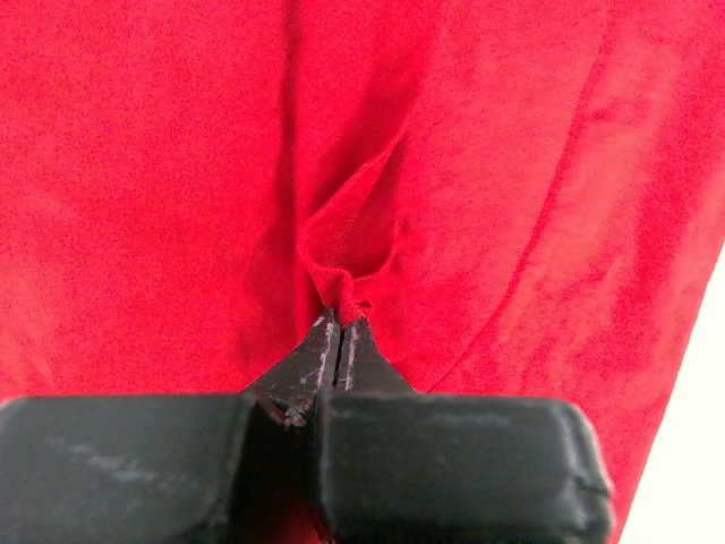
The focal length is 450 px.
Which one is deeper in the image, point 538,365 or point 22,125?
Answer:
Point 538,365
Say the depth of point 505,75. Give it in centimeters.
Answer:
16.8 centimetres
Hey, which is nearer the camera, point 431,354 or point 148,272?
Answer:
Point 148,272
